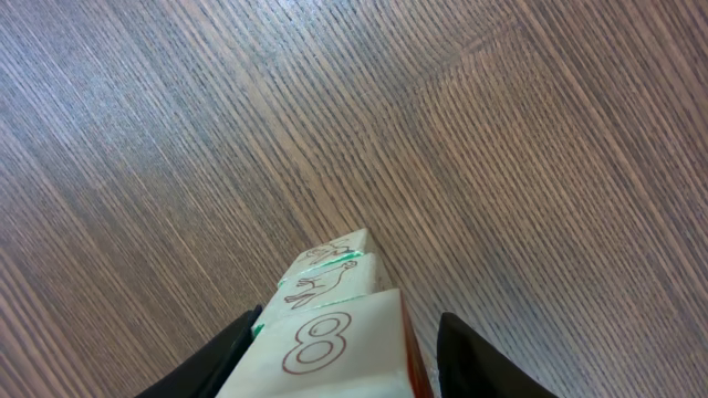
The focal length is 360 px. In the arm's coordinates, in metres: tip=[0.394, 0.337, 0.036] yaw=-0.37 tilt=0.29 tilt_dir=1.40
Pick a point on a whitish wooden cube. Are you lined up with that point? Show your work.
Whitish wooden cube: pixel (337, 352)
Going straight down, the gripper lands at: (358, 270)
Offset right in the picture ≈ 0.000 m
Offset up in the picture ≈ 0.016 m (as if seen from straight overhead; perspective puts the point's pixel below the landing spot)
Picture right, in the arm's axes = (cos(yaw), sin(yaw)) = (cos(-0.37), sin(-0.37)) = (0.932, -0.362)
Picture up, in the arm's axes = (-sin(yaw), cos(yaw)) = (0.362, 0.932)
Move = offset right × picture right + offset up × picture up = 0.000 × (0.932, -0.362) + 0.016 × (0.362, 0.932) = (0.006, 0.015) m
Goal = tip + move = (0.394, 0.337) + (0.006, 0.015) = (0.400, 0.352) m
Length of the move = √(0.006² + 0.015²) = 0.016 m
Lined up (within 0.02 m)? 0.016 < 0.02, so yes
